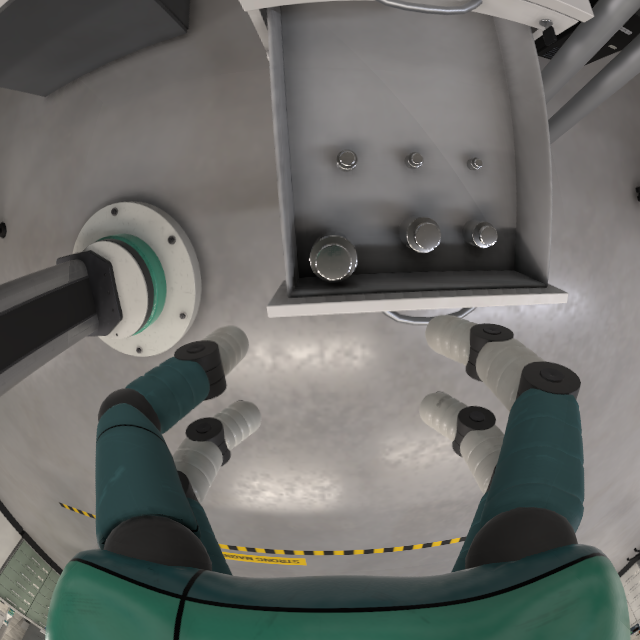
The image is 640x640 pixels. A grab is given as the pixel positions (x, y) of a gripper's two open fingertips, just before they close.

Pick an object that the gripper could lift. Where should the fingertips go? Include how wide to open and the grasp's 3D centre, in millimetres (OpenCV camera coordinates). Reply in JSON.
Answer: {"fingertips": [[403, 148], [419, 174]], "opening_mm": 46, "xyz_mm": [136, -235, 425]}

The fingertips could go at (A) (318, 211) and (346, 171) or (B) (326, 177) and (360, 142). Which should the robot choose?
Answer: B

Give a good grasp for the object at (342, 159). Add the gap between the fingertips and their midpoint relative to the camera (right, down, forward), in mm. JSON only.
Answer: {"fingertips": [[328, 158], [362, 167]], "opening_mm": 51, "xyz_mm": [37, -228, 427]}

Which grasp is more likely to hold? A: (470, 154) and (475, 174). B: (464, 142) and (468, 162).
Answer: A

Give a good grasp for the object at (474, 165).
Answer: [[456, 169], [486, 159]]

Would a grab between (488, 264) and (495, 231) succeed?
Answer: No

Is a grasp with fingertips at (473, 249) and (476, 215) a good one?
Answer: Yes

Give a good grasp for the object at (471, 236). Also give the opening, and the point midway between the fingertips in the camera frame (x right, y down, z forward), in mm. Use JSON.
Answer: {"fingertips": [[474, 252], [481, 214]], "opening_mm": 60, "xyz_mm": [241, -132, 436]}

